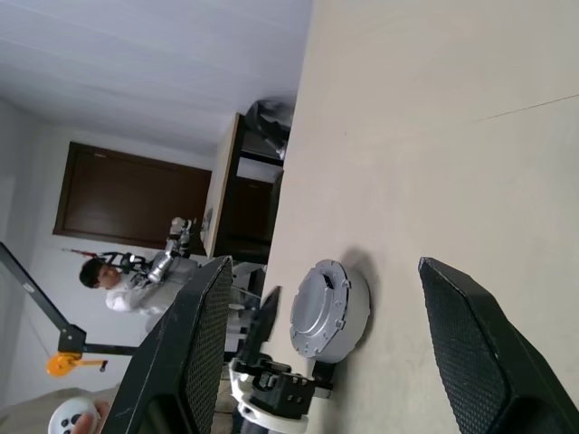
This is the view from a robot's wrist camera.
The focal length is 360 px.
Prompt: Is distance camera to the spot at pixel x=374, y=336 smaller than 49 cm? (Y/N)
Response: Y

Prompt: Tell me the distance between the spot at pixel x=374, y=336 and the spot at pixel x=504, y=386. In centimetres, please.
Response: They're about 24.9 cm apart.

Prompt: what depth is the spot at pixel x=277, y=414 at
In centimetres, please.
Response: The depth is 28.2 cm.

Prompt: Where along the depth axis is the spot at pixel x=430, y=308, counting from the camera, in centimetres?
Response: Depth: 9.7 cm.

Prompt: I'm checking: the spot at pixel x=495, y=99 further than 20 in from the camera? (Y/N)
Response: N

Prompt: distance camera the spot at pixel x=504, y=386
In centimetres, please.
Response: Its depth is about 6.3 cm.

